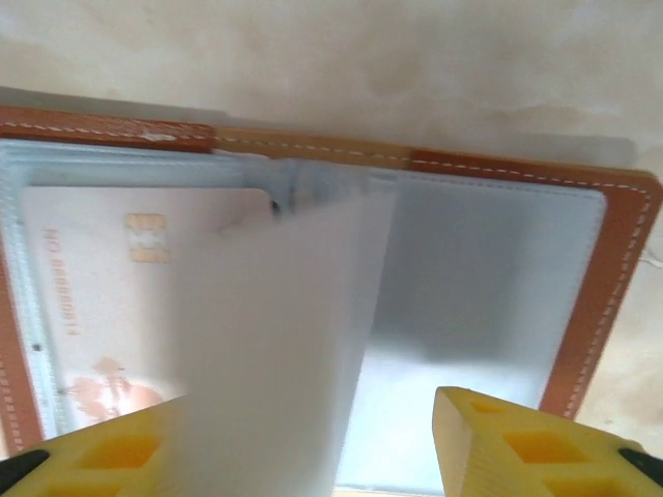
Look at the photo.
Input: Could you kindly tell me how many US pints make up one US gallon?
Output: There are eight US pints in one US gallon.
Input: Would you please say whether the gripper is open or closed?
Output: The gripper is open.
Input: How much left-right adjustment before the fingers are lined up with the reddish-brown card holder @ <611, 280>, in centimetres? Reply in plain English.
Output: 7.3 cm right, approximately.
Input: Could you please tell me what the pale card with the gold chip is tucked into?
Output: A clear plastic sleeve
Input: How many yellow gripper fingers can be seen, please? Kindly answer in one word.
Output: Two
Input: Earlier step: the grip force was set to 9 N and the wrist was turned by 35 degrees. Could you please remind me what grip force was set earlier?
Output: 9 N
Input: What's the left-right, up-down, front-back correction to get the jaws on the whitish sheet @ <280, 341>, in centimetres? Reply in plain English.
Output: Travel 1.4 cm left, 0.6 cm up and 1.7 cm forward.
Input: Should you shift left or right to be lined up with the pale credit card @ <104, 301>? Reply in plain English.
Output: left
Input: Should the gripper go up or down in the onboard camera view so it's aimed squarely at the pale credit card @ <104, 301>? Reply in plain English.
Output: Move the hand up.
